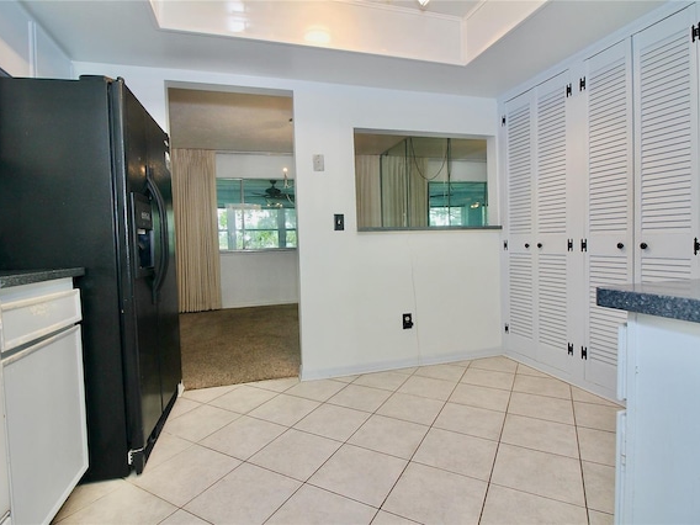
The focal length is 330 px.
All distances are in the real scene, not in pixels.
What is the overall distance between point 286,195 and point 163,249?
3.86 metres

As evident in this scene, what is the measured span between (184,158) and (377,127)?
3.61 meters

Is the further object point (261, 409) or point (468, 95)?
point (468, 95)

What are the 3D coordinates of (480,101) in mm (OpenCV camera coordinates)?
(1124, -1392, 2885)

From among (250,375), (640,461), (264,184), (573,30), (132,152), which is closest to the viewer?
(640,461)

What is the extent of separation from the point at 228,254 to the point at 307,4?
13.1ft

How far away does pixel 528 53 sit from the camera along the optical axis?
219 cm

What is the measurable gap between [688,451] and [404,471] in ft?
3.75

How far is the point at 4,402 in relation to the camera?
0.91 metres

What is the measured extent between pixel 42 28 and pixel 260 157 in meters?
3.64

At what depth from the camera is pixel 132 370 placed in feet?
4.78

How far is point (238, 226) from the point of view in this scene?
540 centimetres

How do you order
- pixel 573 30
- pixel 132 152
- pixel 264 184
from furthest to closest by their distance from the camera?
pixel 264 184, pixel 573 30, pixel 132 152

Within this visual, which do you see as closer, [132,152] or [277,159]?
[132,152]

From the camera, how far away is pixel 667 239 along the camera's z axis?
5.81 feet

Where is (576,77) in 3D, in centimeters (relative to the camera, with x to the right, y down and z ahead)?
(150, -123, 222)

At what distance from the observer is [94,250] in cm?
140

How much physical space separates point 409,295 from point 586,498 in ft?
5.39

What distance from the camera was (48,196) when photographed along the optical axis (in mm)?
1346

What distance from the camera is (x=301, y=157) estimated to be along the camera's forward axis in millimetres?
2455

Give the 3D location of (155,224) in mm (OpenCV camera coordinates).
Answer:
(-1019, -198, 1745)

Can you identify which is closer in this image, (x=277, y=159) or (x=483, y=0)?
(x=483, y=0)

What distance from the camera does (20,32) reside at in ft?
5.15
